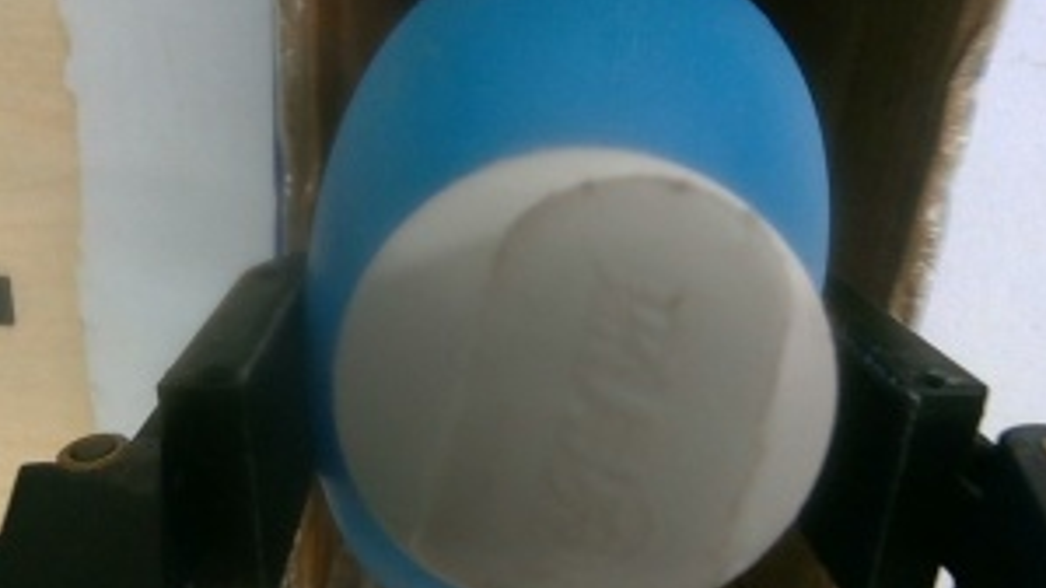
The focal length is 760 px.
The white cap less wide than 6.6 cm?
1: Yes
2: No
1: Yes
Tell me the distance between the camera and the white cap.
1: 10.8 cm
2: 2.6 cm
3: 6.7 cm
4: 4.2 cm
3: 6.7 cm
